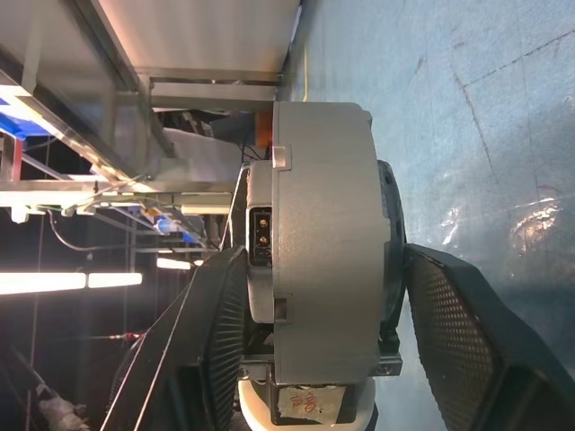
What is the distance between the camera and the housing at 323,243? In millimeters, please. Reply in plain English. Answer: Seen from the camera, the housing at 323,243 lies at a depth of 87 millimeters.
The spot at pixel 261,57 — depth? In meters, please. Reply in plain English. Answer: The spot at pixel 261,57 is at a depth of 0.952 meters.
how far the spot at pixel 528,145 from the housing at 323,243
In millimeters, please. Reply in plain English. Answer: The real-world distance between the spot at pixel 528,145 and the housing at 323,243 is approximately 109 millimeters.
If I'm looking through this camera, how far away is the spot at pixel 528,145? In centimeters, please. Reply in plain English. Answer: The distance between the lens and the spot at pixel 528,145 is 14.1 centimeters.
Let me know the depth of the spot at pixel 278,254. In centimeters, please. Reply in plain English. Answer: The estimated depth of the spot at pixel 278,254 from the camera is 8.7 centimeters.
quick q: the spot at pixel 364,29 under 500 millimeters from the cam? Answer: yes
